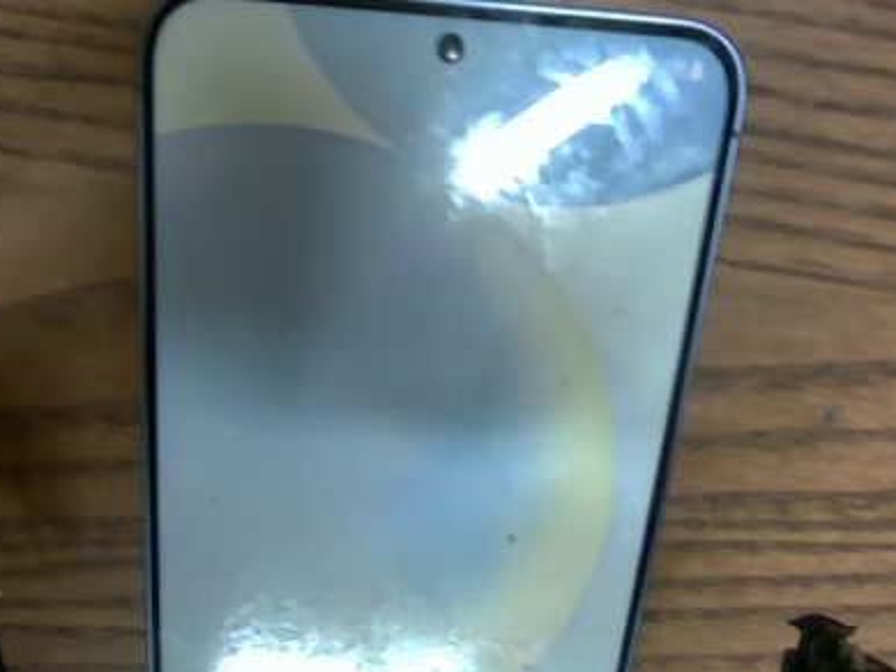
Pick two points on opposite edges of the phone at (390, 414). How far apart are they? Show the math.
Real size ~ 7.7 cm
Edges: (148, 414), (678, 414)
Size in pixels = 678 - 148 = 530 px
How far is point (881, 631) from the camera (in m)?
0.129
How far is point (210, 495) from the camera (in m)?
0.108
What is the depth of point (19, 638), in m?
0.121
